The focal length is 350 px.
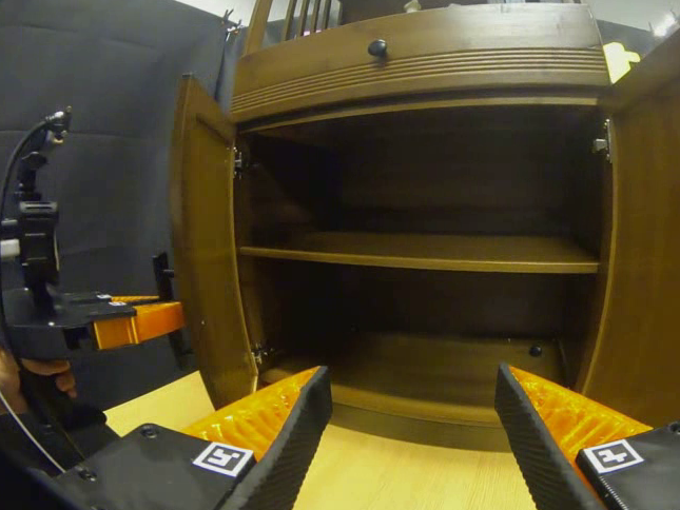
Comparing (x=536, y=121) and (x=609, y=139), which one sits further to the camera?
(x=536, y=121)

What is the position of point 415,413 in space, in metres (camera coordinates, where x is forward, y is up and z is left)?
(0.488, -0.296, -0.109)

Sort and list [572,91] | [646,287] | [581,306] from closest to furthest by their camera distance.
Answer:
[646,287] → [572,91] → [581,306]

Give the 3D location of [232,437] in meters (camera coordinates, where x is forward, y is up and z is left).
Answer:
(0.093, -0.068, 0.039)

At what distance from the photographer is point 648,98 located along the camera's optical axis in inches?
5.82

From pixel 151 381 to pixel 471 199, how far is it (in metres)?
1.362

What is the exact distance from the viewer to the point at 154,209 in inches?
43.79

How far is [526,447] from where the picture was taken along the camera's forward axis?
0.282ft

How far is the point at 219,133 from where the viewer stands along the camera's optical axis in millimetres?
478

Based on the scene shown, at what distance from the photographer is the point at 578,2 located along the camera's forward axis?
23.5cm

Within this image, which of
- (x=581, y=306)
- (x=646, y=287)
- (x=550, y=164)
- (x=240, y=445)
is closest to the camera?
(x=240, y=445)

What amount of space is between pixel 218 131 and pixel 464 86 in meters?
0.364

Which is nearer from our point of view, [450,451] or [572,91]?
[572,91]

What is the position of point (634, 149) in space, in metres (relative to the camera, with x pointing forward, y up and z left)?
(0.194, 0.101, -0.247)

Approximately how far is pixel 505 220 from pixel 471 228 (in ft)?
0.257

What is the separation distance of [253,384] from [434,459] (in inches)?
14.06

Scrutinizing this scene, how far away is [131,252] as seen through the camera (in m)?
1.069

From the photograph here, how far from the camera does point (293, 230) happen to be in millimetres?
717

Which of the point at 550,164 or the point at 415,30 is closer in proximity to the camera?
the point at 415,30

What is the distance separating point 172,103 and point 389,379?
130.3cm

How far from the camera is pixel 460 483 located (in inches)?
15.29

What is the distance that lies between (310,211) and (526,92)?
1.797 ft

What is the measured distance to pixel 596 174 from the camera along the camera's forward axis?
0.310m
